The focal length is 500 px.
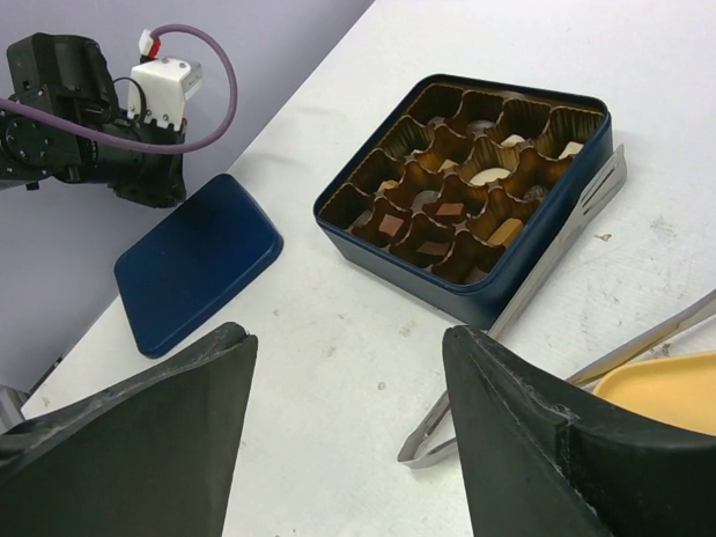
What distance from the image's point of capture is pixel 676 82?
0.419 m

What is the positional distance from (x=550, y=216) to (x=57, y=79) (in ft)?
1.305

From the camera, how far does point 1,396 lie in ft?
1.878

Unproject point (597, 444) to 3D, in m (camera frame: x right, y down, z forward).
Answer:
(0.029, 0.021, 0.060)

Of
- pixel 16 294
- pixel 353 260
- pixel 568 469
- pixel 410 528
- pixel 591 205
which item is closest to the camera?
pixel 568 469

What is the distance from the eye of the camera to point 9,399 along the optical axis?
1.859 feet

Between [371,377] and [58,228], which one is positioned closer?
[371,377]

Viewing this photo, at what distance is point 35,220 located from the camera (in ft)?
1.825

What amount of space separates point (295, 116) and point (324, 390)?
0.387 metres

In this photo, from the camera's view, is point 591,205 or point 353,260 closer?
point 591,205

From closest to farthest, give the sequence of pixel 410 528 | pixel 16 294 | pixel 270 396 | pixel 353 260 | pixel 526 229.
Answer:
pixel 410 528, pixel 526 229, pixel 270 396, pixel 353 260, pixel 16 294

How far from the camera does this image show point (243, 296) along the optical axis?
0.501 meters

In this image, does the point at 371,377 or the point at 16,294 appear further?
the point at 16,294

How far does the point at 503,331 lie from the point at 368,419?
4.63 inches

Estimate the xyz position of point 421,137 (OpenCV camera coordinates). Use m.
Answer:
(0.060, -0.124, 0.475)

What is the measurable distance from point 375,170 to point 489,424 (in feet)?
1.245

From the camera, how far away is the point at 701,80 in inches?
16.11

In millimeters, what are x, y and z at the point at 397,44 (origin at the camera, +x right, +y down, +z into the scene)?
(50, -285, 639)

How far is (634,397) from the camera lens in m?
0.300

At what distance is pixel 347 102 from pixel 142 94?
24.0 cm

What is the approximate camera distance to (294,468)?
374mm

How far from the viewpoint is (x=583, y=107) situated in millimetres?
376

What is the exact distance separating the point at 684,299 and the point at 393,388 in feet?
0.669
